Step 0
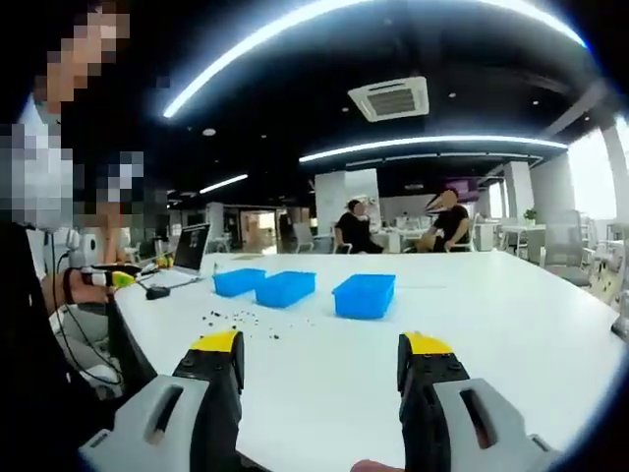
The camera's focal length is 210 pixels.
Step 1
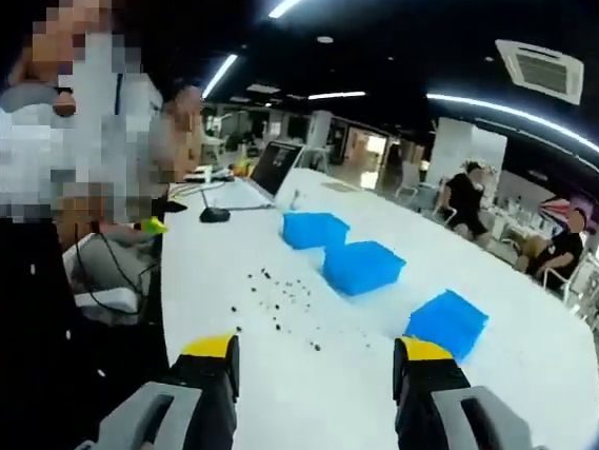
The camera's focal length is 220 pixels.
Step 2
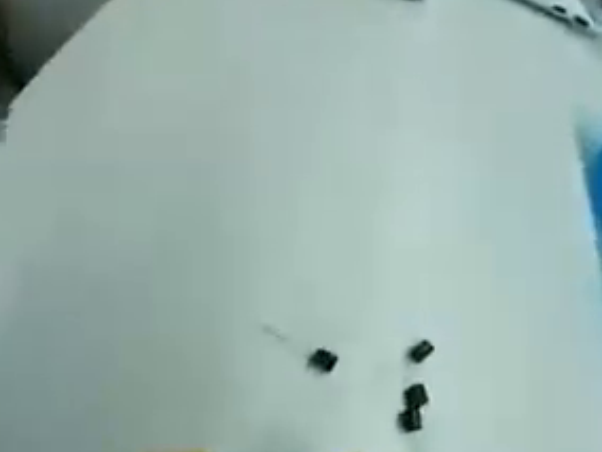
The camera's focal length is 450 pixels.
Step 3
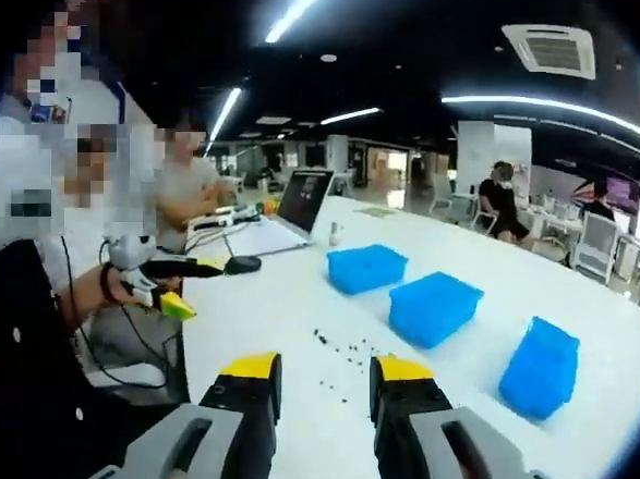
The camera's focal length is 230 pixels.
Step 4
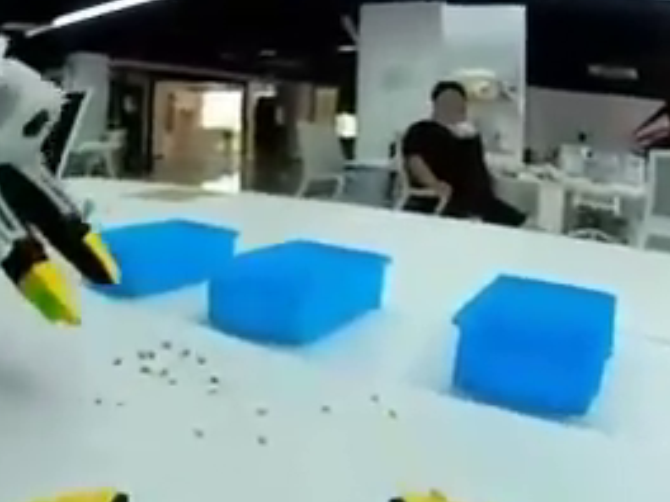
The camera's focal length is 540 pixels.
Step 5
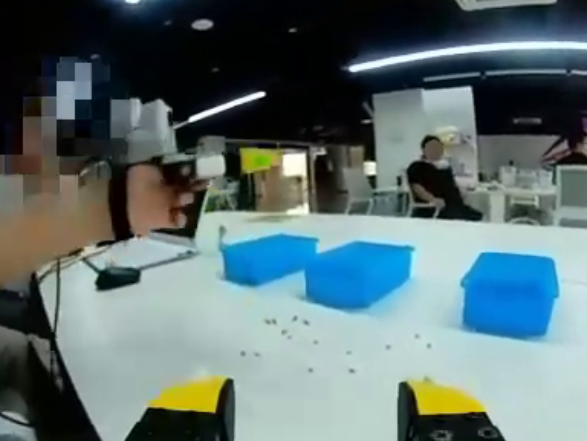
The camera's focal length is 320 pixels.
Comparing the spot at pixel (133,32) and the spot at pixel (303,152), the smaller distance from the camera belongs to the spot at pixel (133,32).
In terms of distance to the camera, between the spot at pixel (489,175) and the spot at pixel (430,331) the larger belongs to the spot at pixel (489,175).
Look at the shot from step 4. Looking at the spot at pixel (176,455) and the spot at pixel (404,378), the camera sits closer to the spot at pixel (176,455).
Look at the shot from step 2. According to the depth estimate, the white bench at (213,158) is 18.9 cm from the camera.
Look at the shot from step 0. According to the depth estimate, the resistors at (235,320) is 41.4 cm from the camera.
